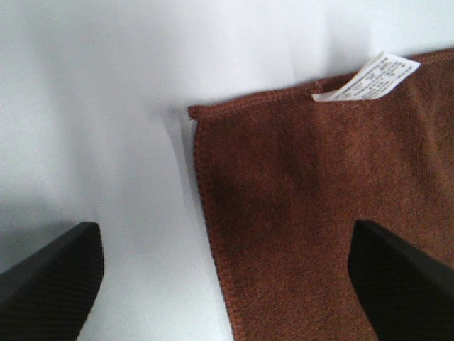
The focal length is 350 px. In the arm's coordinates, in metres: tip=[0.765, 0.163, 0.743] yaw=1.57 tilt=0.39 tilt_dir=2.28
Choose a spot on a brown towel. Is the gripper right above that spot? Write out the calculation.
Brown towel: at (292, 167)
Going straight down, the gripper lands at: (203, 222)
Offset right in the picture ≈ 0.043 m
Offset up in the picture ≈ 0.022 m
Picture right, in the arm's axes = (cos(yaw), sin(yaw)) = (cos(1.57), sin(1.57)) = (0.001, 1.000)
Picture up, in the arm's axes = (-sin(yaw), cos(yaw)) = (-1.000, 0.001)
Move = offset right × picture right + offset up × picture up = 0.043 × (0.001, 1.000) + 0.022 × (-1.000, 0.001) = (-0.022, 0.043) m
Target = tip + move = (0.765, 0.163) + (-0.022, 0.043) = (0.743, 0.206) m
Distance to move = √((-0.022)² + 0.043²) = 0.048 m
Lined up (within 0.02 m)? 0.048 ≥ 0.02, so no
